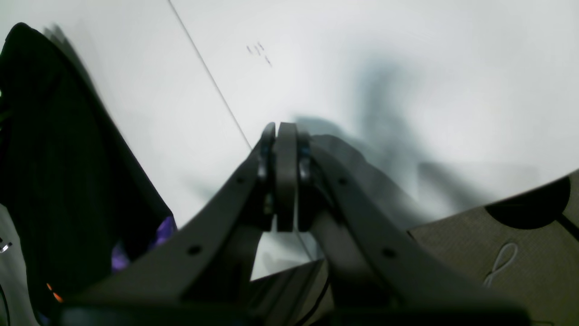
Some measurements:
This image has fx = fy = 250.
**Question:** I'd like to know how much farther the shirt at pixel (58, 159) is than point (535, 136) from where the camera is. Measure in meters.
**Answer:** 0.123

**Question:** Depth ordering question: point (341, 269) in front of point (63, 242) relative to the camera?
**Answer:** yes

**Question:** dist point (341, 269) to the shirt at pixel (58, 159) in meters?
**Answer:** 0.277

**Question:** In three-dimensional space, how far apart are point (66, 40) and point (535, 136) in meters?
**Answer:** 0.302

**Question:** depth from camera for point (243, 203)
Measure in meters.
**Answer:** 0.074

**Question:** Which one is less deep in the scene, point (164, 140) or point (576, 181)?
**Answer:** point (164, 140)

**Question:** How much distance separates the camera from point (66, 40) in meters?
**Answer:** 0.190

